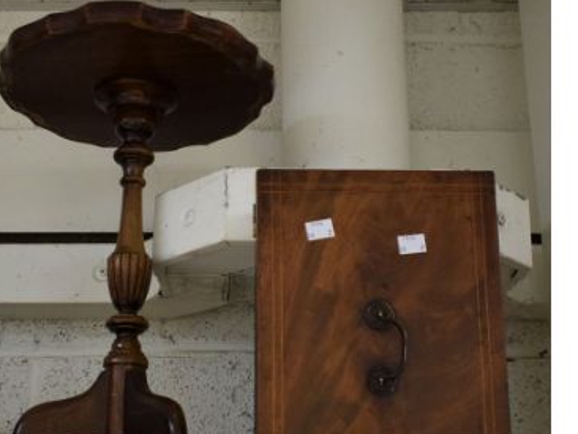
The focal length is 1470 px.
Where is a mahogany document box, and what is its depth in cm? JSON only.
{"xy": [379, 362], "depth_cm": 138.8}
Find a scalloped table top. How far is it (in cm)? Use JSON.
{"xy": [133, 52], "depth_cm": 145.3}
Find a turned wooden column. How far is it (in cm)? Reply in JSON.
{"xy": [130, 240], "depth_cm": 152.5}
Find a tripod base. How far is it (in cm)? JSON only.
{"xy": [90, 423], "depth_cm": 146.6}
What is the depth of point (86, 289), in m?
1.851
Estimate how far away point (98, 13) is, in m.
1.394
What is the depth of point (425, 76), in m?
2.038
